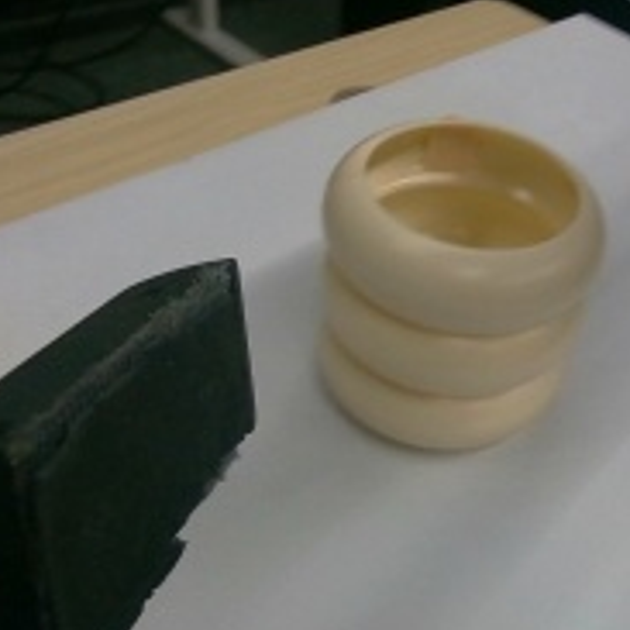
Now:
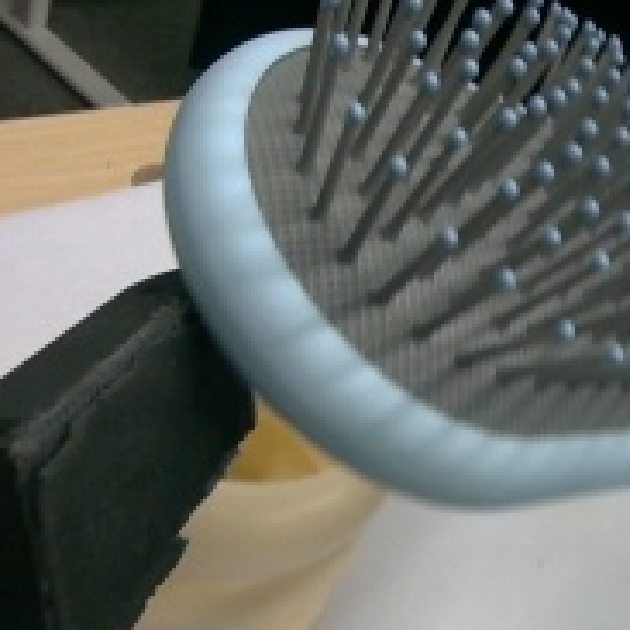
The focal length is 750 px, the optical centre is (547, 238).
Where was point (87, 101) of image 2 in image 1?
hidden
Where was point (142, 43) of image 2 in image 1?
[297, 27]
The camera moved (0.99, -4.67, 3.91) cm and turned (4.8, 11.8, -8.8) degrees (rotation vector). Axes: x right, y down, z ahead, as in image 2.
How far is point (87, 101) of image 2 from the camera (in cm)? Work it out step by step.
Same point in image 1: hidden, so can't triangulate
Depth ≈ 148.9 cm
